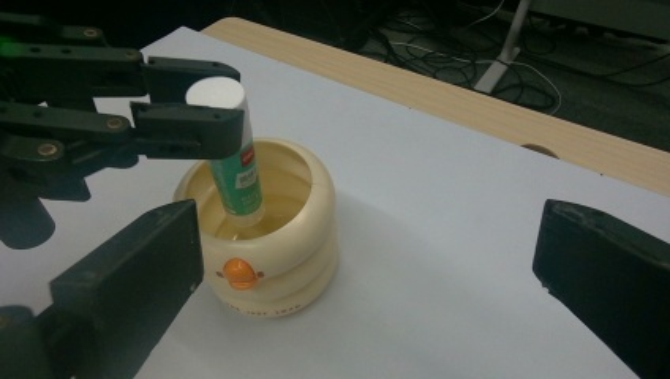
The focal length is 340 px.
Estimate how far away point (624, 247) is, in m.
0.062
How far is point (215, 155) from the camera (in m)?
0.144
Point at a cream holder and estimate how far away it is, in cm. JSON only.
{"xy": [271, 261], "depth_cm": 18.7}
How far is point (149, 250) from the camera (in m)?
0.069
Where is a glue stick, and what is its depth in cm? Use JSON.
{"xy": [217, 92], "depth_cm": 15.2}
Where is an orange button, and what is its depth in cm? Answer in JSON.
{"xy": [237, 272], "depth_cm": 18.2}
